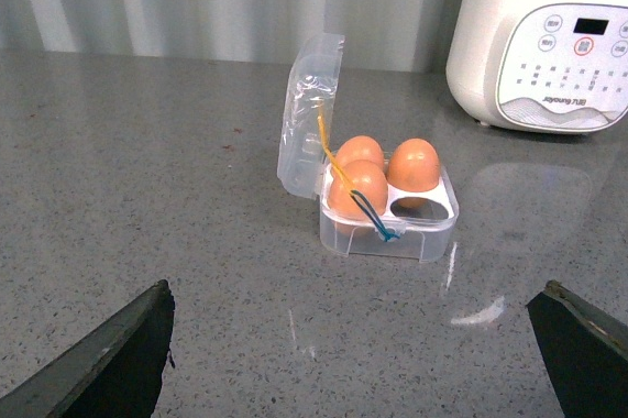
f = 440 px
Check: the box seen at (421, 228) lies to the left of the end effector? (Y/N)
N.
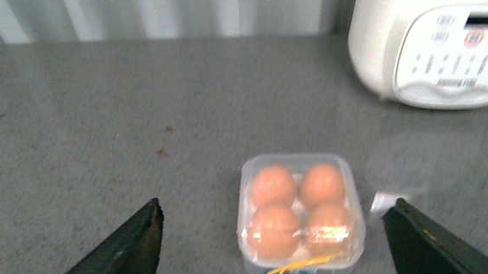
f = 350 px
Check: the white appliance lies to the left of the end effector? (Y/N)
N.
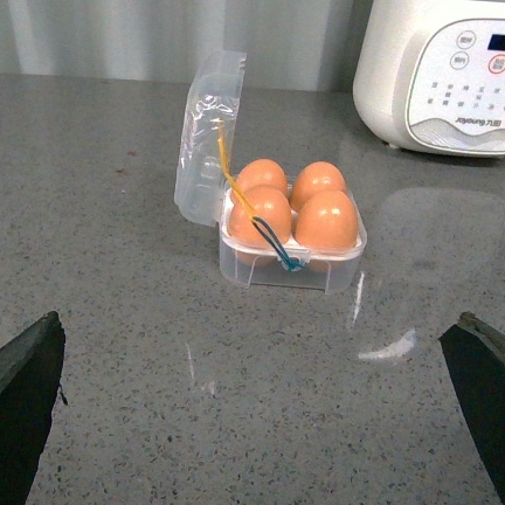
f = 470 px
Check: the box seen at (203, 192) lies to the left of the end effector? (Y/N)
Y.
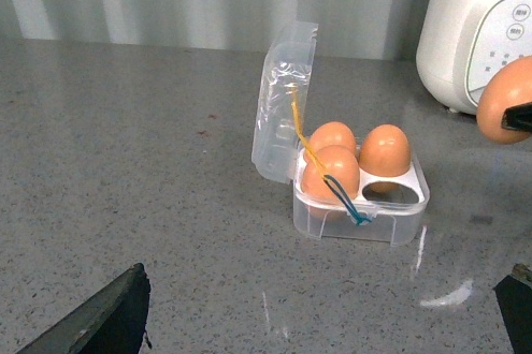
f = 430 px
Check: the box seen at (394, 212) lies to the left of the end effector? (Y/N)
N.
